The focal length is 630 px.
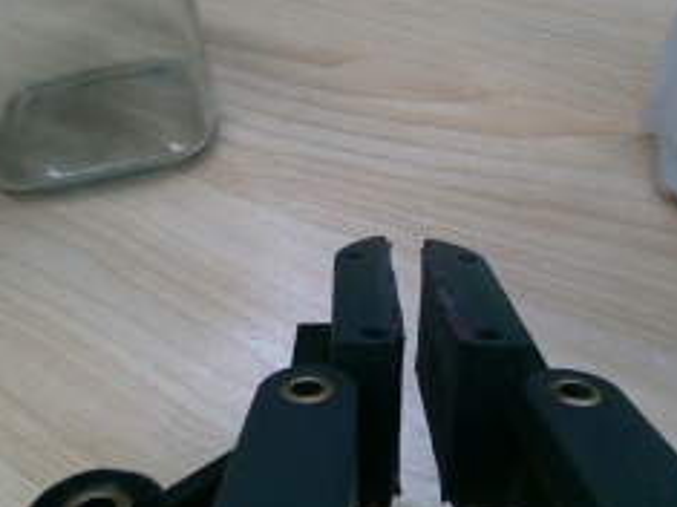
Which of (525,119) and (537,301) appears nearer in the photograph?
(537,301)

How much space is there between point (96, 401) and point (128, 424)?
0.033 feet

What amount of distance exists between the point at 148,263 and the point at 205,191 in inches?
1.19

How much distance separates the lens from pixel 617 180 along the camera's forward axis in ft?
0.601

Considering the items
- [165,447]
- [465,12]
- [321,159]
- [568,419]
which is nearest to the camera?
[568,419]

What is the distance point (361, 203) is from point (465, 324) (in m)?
0.105

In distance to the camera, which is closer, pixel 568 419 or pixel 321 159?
pixel 568 419

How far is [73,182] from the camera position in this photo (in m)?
0.193

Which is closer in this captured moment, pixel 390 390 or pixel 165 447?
pixel 390 390

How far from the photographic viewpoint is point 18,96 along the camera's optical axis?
0.180 meters

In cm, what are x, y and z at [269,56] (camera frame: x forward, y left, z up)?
(23.7, 2.6, 7.4)

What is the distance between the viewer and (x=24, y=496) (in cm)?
12.7

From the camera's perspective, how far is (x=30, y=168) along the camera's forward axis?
0.195 metres

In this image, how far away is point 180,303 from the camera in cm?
15.9

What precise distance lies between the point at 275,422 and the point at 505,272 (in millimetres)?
108

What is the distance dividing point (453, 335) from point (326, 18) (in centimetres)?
20.8

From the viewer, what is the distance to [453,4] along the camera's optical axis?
0.259 meters

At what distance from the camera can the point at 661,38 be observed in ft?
0.774

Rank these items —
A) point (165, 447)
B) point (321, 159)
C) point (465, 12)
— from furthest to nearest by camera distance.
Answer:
point (465, 12), point (321, 159), point (165, 447)

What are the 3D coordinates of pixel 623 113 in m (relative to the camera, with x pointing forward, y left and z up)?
(0.205, -0.094, 0.046)

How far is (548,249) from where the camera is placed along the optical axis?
6.53 inches

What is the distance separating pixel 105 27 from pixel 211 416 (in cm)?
11.2

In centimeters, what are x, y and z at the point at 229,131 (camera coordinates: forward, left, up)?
(20.7, 3.6, 4.0)
